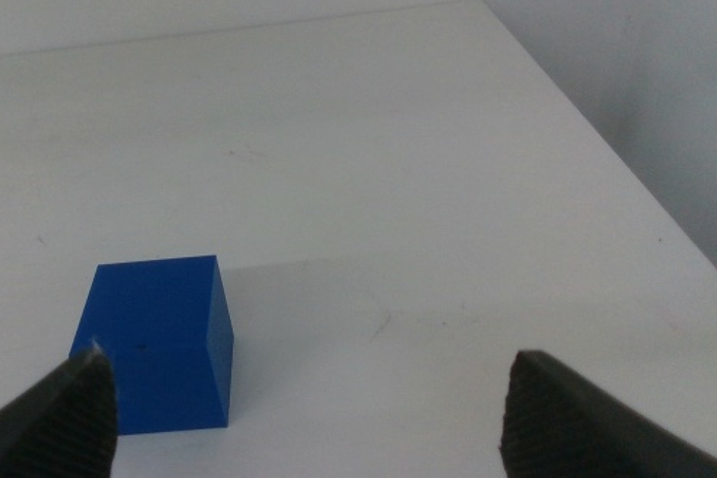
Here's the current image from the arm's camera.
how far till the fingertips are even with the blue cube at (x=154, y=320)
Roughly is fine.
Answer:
about 5 in
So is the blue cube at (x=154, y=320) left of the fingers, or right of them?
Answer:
left
